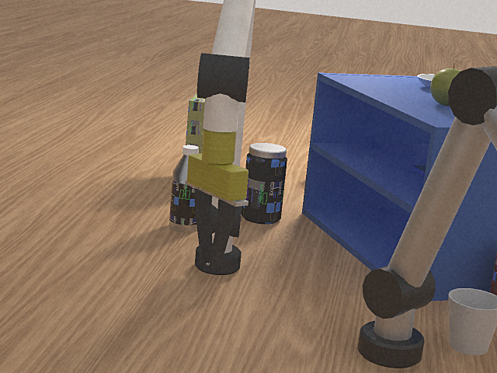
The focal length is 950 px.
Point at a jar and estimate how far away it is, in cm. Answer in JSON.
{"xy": [265, 183], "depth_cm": 187.9}
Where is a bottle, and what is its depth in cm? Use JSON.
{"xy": [182, 196], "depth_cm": 179.6}
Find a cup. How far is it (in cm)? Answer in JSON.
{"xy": [471, 322], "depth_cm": 138.6}
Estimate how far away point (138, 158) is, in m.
2.311
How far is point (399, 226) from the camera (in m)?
1.936
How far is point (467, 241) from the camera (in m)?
1.586
